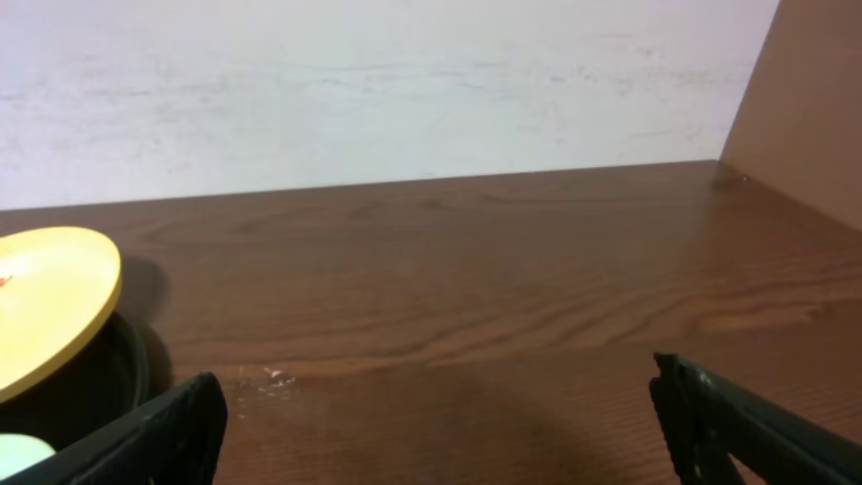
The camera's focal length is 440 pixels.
**Question:** After going 100 mm forward, am I still short of the yellow plate at pixel 49,303? Return JSON.
**Answer:** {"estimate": true}

**Question:** Left/right offset of the yellow plate at pixel 49,303 with respect to the end effector in mm? Return JSON. Count left as positive.
**Answer:** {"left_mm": 314}

